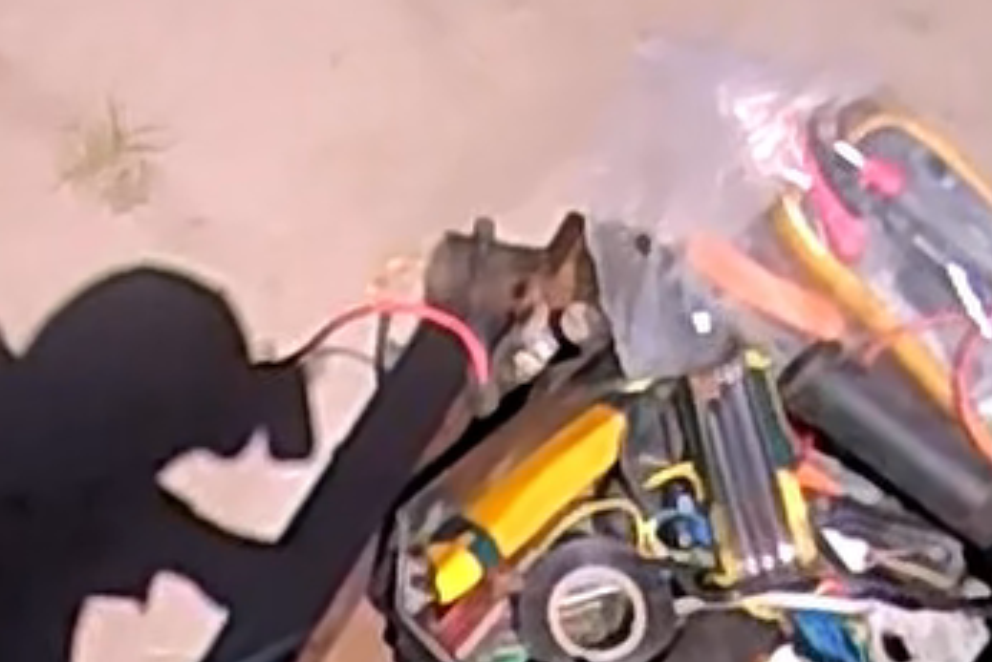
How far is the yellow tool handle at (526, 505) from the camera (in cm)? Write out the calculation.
Opposite edges: (428, 583), (626, 413)
True size ≈ 11.0 cm
Size in pixels = √((626 - 428)² + (583 - 413)²) = 261 px
Focal length ≈ 1980 px
Depth = focal length · true size / size in pixels = 1980 · 11.0 / 261 = 83.4 cm
